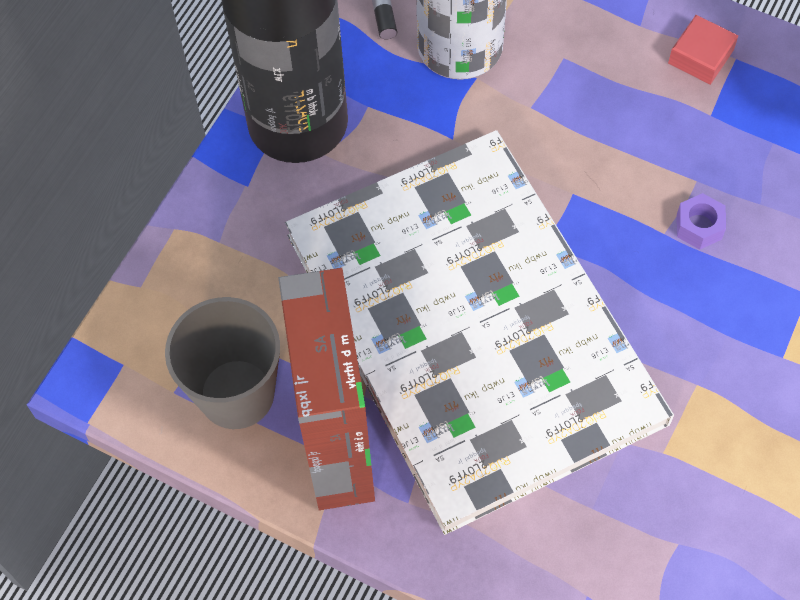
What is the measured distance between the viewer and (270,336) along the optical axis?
0.94 m

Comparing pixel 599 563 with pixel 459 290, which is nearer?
pixel 599 563

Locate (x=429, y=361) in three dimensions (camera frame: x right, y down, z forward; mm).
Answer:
(20, 42, 975)

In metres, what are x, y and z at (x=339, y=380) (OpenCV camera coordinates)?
(-0.034, 0.045, 0.808)

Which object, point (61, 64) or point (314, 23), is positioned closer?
point (314, 23)

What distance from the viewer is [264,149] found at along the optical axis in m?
1.07

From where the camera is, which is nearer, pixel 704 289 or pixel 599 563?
pixel 599 563

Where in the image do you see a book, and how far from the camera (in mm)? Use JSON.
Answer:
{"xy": [479, 331], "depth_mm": 984}

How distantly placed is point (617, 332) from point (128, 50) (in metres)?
0.75

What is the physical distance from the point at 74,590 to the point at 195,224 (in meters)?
0.99

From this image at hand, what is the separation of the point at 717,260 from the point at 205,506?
1083 millimetres

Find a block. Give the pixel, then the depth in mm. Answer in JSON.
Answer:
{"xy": [703, 49], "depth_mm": 1081}

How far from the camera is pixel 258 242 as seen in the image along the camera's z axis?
3.413 ft

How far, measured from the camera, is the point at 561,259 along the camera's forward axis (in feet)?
3.31

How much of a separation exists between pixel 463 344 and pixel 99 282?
82.7 cm

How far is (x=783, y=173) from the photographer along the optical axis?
1058 millimetres

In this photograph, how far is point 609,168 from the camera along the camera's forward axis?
1.06 meters

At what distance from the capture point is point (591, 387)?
0.96 metres

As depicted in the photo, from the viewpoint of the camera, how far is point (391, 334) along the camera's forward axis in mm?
985
